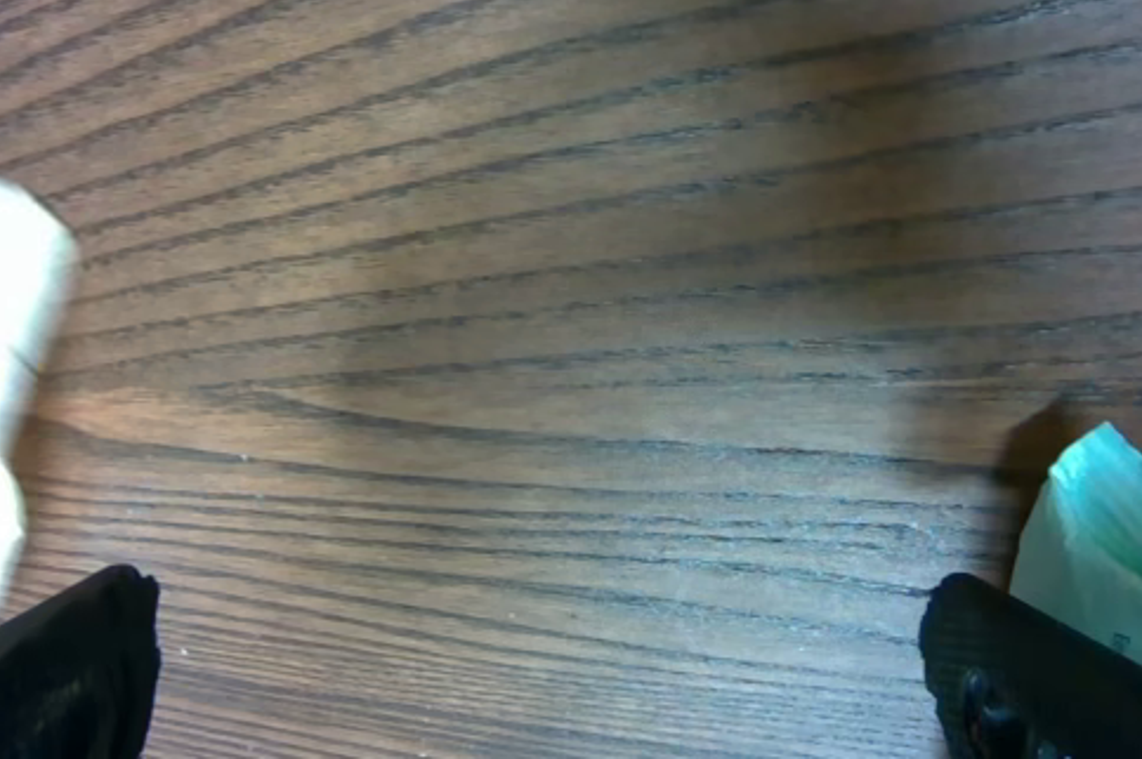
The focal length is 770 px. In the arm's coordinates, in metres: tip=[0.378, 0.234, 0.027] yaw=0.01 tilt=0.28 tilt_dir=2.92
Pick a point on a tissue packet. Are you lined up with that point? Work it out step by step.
Tissue packet: pixel (1129, 569)
Going straight down, the gripper lands at: (615, 475)
Gap right in the image ~ 0.067 m
Gap up in the image ~ 0.006 m (as if seen from straight overhead; perspective puts the point's pixel below the landing spot)
Image right, in the arm's axes = (cos(yaw), sin(yaw)) = (cos(0.01), sin(0.01)) = (1.000, 0.010)
Image up, in the arm's axes = (-sin(yaw), cos(yaw)) = (-0.010, 1.000)
Move = gap right * image right + gap up * image up = 0.067 * (1.000, 0.010) + 0.006 * (-0.010, 1.000) = (0.067, 0.007) m
Target = tip + move = (0.378, 0.234) + (0.067, 0.007) = (0.445, 0.241) m
Distance to move = sqrt(0.067**2 + 0.007**2) = 0.067 m
Lined up (within 0.02 m)? 0.067 >= 0.02, so no
